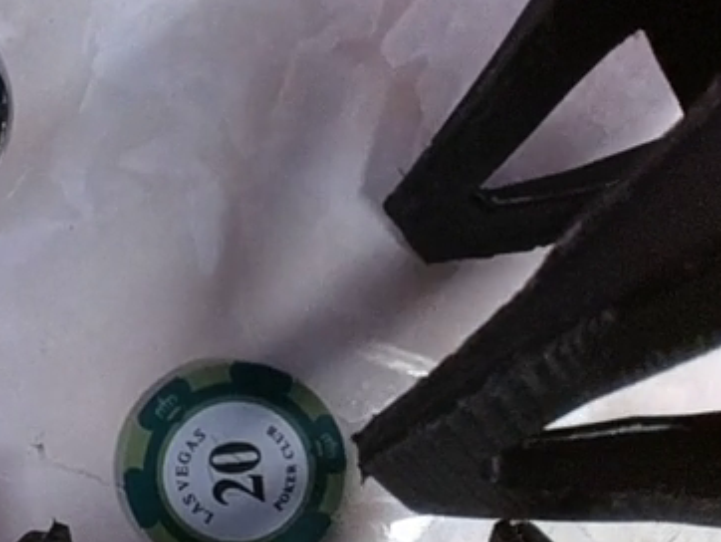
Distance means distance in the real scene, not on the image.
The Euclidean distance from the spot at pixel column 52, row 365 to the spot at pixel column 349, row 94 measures 8 cm.
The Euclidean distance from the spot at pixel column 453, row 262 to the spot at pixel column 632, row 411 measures 5 cm.
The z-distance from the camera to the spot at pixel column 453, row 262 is 14 cm.
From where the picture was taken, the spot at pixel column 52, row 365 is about 12 cm away.
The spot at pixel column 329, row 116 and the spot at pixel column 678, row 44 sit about 7 cm from each other.
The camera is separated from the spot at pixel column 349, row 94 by 14 cm.
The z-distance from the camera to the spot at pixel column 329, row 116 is 13 cm.
